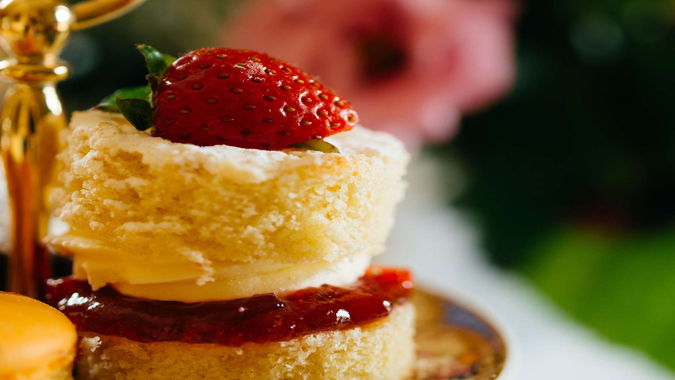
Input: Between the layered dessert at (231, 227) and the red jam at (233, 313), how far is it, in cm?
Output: 1.3 cm
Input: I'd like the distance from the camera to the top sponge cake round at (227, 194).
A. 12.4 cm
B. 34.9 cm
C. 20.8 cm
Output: A.
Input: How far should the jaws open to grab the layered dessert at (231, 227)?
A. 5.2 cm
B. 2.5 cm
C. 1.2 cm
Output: A.
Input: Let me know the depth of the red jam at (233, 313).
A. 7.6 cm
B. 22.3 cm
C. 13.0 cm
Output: C.
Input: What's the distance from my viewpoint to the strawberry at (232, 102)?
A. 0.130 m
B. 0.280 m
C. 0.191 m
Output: A.
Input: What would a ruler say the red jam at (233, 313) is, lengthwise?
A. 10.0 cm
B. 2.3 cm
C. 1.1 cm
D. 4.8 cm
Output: D.
